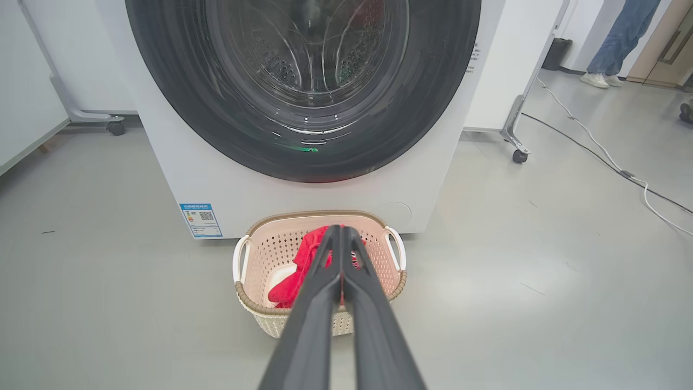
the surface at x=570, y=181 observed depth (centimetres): 101.5
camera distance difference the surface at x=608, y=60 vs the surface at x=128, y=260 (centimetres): 183.8
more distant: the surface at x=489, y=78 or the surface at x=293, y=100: surface at x=489, y=78
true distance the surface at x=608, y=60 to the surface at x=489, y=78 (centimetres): 261.2
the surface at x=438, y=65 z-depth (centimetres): 37.9
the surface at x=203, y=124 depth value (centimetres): 40.9
